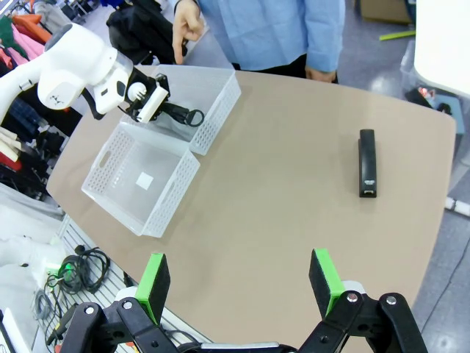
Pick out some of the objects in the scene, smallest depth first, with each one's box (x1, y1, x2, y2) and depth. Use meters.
1. white plastic basket: [82, 122, 200, 238], 0.671 m
2. white plastic basket: [122, 65, 241, 155], 0.682 m
3. black jacket: [106, 4, 174, 65], 1.867 m

